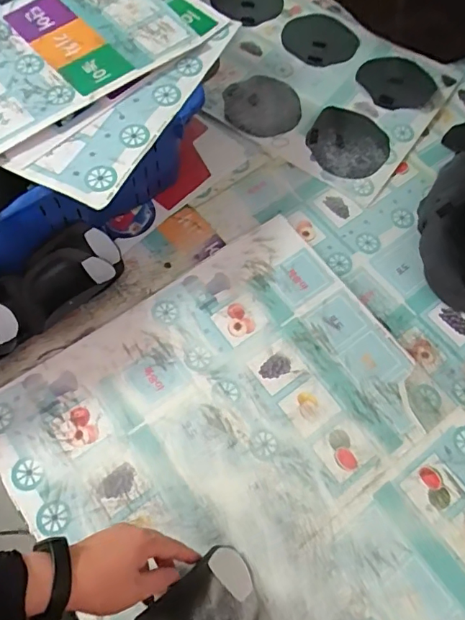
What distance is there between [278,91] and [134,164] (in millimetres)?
441

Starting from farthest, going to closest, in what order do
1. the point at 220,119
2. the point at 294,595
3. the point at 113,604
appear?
the point at 220,119 > the point at 294,595 > the point at 113,604

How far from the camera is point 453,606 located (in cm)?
55.9

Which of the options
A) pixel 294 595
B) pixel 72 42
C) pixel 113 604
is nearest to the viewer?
pixel 113 604

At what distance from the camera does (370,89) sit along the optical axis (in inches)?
36.32

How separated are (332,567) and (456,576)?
0.15 meters

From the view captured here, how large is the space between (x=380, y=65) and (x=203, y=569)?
3.099 feet

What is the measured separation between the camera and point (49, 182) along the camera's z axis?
595mm

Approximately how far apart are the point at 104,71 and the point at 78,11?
0.15 m

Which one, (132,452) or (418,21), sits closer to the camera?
(132,452)

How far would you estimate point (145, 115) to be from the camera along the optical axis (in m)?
0.65

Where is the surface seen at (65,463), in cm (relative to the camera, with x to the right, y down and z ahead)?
(-21.4, 19.7, 61.0)

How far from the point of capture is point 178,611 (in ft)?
1.69

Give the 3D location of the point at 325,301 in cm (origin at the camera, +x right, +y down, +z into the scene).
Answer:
(14.0, -1.2, 71.7)

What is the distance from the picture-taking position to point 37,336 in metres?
0.67

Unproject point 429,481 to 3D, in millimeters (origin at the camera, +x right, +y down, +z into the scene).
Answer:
(257, 224, 622)

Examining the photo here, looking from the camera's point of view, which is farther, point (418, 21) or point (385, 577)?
point (418, 21)

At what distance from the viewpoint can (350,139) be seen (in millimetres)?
866

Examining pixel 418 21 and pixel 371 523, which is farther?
pixel 418 21

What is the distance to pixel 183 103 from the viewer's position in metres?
0.66

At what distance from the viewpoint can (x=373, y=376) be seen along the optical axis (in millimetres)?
676

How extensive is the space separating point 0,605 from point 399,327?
59.3 centimetres

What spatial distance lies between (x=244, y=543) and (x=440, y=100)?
0.87 m
